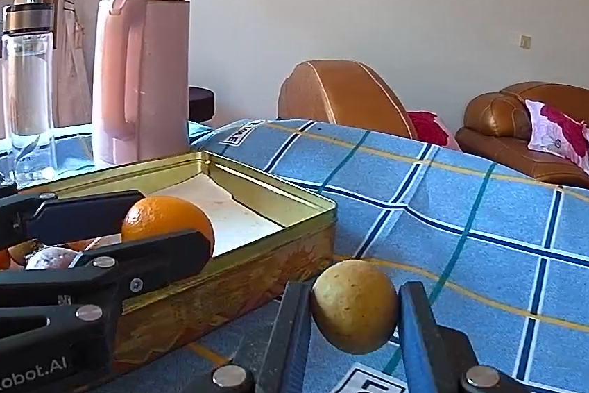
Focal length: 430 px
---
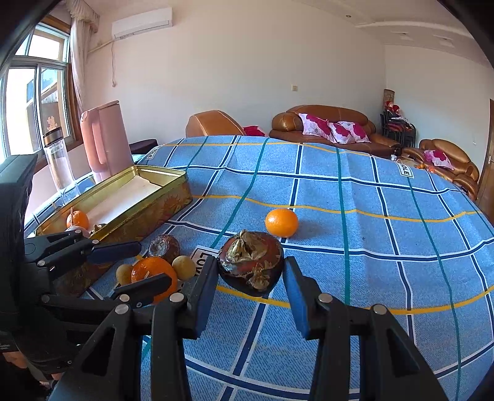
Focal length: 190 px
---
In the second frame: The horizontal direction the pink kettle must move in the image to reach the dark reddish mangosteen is right.
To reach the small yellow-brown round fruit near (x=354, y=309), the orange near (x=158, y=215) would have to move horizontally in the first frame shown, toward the right.
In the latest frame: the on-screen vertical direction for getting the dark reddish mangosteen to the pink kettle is up
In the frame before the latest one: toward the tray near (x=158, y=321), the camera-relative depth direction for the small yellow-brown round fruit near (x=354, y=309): farther
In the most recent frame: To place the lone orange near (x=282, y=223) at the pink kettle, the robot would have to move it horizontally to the left in the image.
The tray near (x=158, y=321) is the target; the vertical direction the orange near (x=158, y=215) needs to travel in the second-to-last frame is down.
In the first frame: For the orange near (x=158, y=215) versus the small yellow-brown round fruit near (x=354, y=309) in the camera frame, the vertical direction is up.
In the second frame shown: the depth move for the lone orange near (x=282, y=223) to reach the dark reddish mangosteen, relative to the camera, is closer
